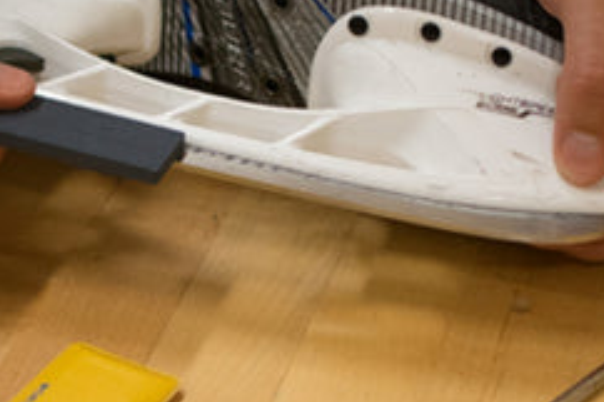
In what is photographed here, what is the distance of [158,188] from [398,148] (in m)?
0.16

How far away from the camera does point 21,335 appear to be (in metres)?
0.69

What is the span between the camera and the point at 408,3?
28.0 inches

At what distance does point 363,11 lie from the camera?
2.35 feet

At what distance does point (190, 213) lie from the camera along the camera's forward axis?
0.77 metres

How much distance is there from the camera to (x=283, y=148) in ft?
2.19

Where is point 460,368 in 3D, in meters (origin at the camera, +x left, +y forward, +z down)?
(-0.08, 0.69, 0.08)

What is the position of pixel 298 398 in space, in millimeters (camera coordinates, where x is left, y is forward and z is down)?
(2, 668, 95)

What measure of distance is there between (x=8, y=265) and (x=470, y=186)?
25cm

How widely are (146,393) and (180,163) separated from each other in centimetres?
11

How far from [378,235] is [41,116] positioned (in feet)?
0.68

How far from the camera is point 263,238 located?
761 mm

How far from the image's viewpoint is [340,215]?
2.56 feet

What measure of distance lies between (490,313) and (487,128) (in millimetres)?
101

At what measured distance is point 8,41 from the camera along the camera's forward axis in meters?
0.73

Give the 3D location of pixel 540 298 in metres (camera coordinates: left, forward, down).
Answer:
(-0.12, 0.74, 0.05)

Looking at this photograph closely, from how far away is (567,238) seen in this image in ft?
2.26

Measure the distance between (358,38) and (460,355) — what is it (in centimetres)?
17
